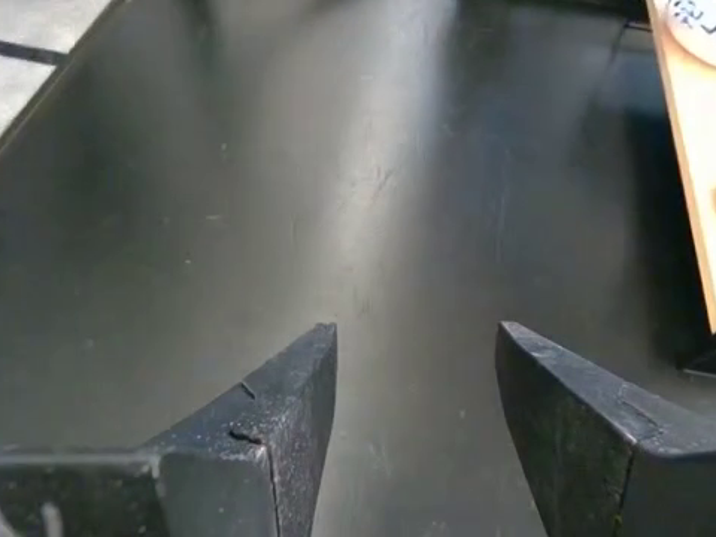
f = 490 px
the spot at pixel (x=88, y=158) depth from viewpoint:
39.6 cm
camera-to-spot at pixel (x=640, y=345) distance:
32.5 cm
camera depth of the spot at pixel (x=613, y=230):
37.6 cm
